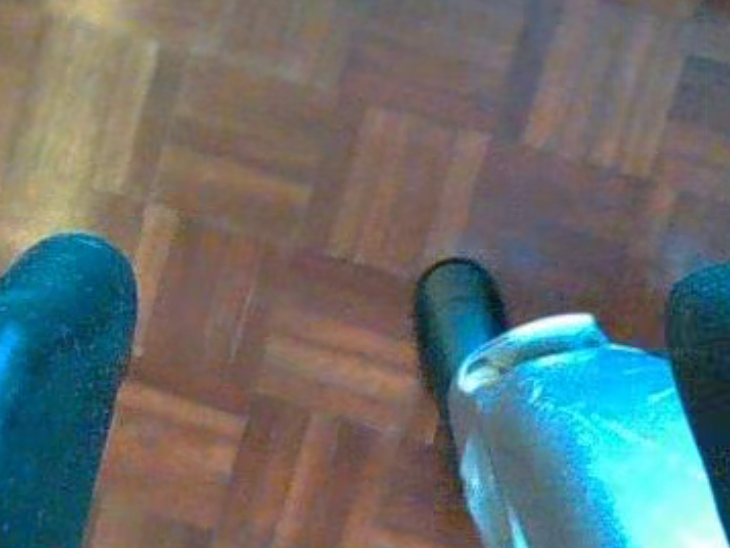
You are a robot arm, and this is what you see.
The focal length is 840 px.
Estimate, in the real 3D scene, the distance from pixel (101, 50) to pixel (58, 542).
Answer:
The distance separating pixel (101, 50) and pixel (58, 542) is roughly 63.5 cm.
In the actual world, pixel (54, 86) is how far from pixel (395, 217)?
Answer:
The real-world distance between pixel (54, 86) and pixel (395, 217) is approximately 29.2 cm.
Work out how far pixel (70, 254) is from the camera's viewpoint.
Answer:
The camera is separated from pixel (70, 254) by 9.2 cm.
Is pixel (54, 86) farther from the camera than pixel (5, 454), or is it the other way around?
Answer:
Of the two, pixel (54, 86) and pixel (5, 454), the farther is pixel (54, 86).
Can you tell how far pixel (101, 50) is from the camera?
Answer:
The camera's distance to pixel (101, 50) comes out to 65.0 cm.
Pick the farther one: pixel (395, 217) or pixel (58, 542).
Answer:
Between pixel (395, 217) and pixel (58, 542), the more distant from the lens is pixel (395, 217).
